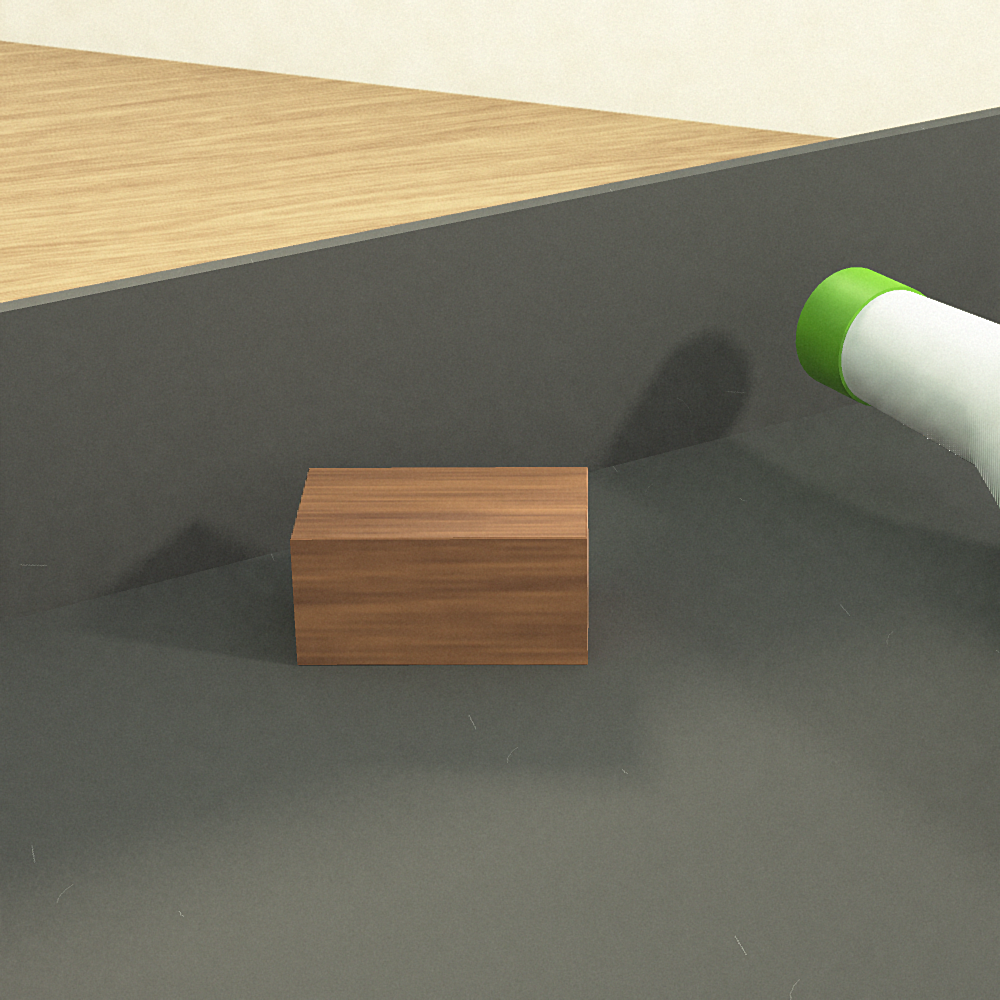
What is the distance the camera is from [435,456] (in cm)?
61.6

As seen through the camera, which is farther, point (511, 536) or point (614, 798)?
point (511, 536)

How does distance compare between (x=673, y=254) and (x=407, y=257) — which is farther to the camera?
(x=673, y=254)

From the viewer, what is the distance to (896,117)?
10.785 feet

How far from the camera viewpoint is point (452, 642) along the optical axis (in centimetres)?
54.6

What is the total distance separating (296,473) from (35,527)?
2.53 inches

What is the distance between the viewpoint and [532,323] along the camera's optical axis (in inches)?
24.29

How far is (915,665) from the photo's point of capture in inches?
21.40

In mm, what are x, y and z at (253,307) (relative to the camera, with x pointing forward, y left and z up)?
(576, 56, 43)

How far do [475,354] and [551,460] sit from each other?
0.039 m

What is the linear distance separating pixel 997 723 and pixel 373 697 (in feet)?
0.422

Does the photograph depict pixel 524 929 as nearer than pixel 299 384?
Yes

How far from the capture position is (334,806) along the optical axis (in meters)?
0.496

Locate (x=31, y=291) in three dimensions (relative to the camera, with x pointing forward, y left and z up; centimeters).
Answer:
(284.7, 52.2, 23.2)

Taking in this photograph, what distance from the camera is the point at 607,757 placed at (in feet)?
1.676

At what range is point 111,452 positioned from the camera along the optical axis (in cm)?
57.1

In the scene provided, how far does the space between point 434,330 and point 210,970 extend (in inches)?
7.96
